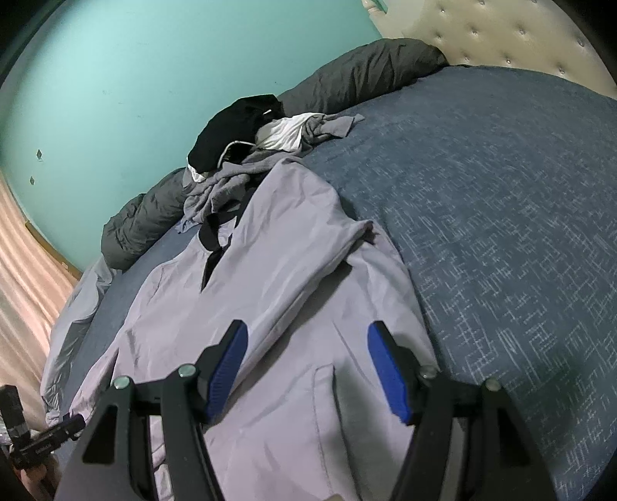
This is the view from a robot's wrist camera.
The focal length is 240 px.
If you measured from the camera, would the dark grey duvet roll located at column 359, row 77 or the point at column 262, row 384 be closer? the point at column 262, row 384
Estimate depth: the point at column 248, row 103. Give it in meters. 0.602 m
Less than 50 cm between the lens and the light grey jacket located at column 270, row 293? yes
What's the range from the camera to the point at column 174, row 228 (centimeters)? 82.1 cm
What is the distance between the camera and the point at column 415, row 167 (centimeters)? 29.1 cm
